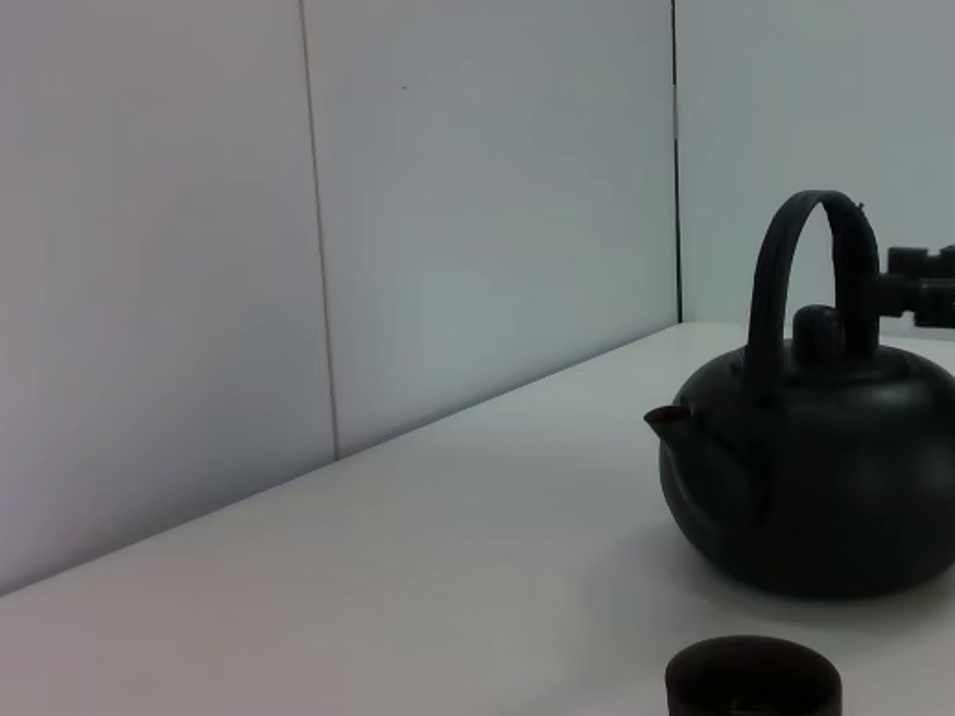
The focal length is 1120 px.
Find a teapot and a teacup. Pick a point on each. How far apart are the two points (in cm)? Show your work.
Teapot: at (836, 475), depth: about 41.8 cm
Teacup: at (754, 685), depth: about 34.7 cm
Gap across the image: about 6.7 cm
Depth gap = 41.8 - 34.7 = 7.1 cm
Distance = sqrt(gap across the image^2 + depth gap^2) = sqrt(6.7^2 + 7.1^2) = 9.8 cm
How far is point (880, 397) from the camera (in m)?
0.43
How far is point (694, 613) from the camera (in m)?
0.44
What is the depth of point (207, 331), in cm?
58.6
